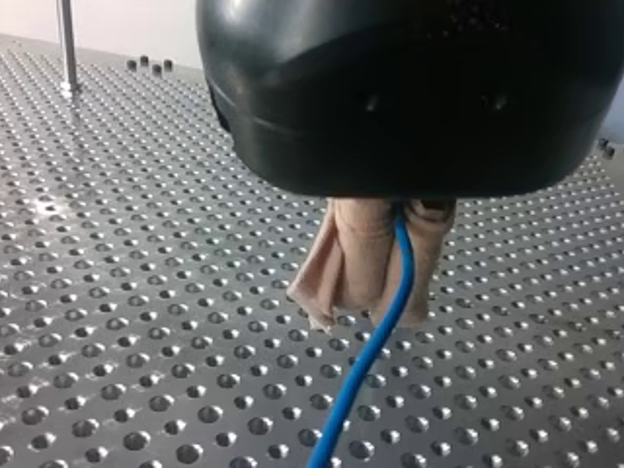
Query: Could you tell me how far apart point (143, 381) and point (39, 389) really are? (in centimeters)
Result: It comes to 3.8 centimeters.
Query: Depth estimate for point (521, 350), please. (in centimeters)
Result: The depth is 29.5 centimeters.
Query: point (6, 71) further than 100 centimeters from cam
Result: No
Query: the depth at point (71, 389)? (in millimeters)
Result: 241 millimeters.
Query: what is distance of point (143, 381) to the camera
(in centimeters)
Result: 25.0 centimeters.
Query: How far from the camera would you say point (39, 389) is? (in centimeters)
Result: It's about 23.9 centimeters away.
